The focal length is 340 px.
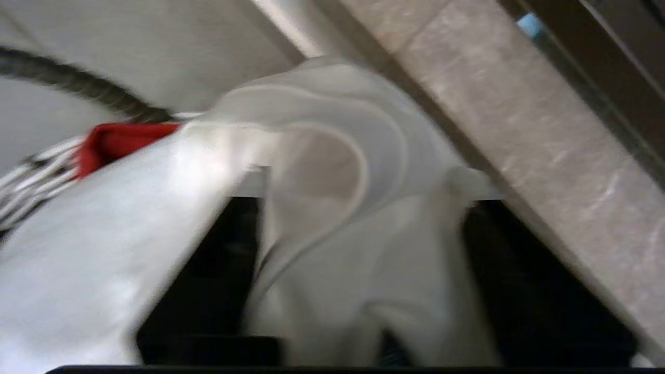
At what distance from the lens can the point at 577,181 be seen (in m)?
0.245

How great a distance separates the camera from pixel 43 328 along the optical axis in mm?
108

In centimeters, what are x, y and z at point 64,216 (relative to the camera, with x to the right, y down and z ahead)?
(-9.7, 1.0, 12.1)

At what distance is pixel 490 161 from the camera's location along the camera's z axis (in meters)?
0.242

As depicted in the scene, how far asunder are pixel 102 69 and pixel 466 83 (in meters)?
0.484

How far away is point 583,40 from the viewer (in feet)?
0.702

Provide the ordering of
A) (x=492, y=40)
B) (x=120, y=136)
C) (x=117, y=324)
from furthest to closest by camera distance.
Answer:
(x=492, y=40)
(x=120, y=136)
(x=117, y=324)

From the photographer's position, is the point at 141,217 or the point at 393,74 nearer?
the point at 141,217

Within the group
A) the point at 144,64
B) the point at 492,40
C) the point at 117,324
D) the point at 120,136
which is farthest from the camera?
the point at 144,64

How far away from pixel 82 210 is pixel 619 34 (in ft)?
0.930

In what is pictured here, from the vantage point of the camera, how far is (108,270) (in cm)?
11.5

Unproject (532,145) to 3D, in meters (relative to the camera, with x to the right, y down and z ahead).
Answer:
(0.141, -0.031, 0.242)

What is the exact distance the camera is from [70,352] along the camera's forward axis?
0.106 metres

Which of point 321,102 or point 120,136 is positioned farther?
point 120,136

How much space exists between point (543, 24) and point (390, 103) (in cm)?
17.6

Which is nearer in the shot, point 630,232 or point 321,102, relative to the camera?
point 321,102

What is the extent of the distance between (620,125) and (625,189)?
0.046m

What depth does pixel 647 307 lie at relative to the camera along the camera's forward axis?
25.4 cm

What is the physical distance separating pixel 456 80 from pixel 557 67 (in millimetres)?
73

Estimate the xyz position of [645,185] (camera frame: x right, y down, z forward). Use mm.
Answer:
(226, -2, 247)

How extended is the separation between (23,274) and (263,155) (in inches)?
3.56

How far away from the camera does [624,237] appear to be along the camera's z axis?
0.819ft

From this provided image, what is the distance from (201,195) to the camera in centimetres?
11.6
